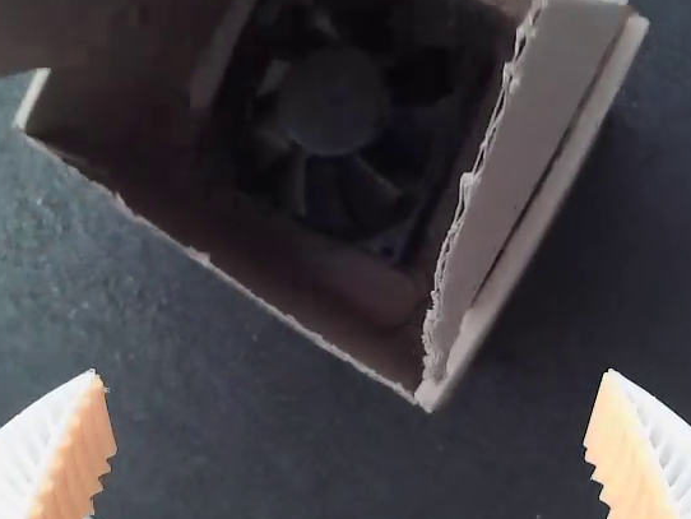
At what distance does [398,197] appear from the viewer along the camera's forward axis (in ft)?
0.863

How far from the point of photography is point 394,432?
0.278 m

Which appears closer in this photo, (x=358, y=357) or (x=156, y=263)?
(x=358, y=357)

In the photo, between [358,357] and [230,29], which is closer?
[358,357]

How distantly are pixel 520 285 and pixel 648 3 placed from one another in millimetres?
135

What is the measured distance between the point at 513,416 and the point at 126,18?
21.4 cm

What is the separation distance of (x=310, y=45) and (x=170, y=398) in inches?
6.52

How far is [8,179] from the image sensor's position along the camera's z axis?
333mm

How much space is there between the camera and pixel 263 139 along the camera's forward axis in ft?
0.905

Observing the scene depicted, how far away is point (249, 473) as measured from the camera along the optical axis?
0.294 meters

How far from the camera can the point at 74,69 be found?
22.8 centimetres

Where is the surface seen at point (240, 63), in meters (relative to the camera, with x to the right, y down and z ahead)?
(-0.044, -0.082, 0.281)

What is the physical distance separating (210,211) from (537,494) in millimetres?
174

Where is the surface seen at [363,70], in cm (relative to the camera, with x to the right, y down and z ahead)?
(0.7, -7.1, 25.5)

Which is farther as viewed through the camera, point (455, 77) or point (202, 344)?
point (202, 344)

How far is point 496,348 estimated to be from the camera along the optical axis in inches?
10.59

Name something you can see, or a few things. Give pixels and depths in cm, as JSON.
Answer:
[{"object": "box", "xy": [537, 194], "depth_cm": 18.0}, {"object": "fan", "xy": [333, 124], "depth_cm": 25.8}]

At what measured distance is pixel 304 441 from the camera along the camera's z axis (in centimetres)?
28.8
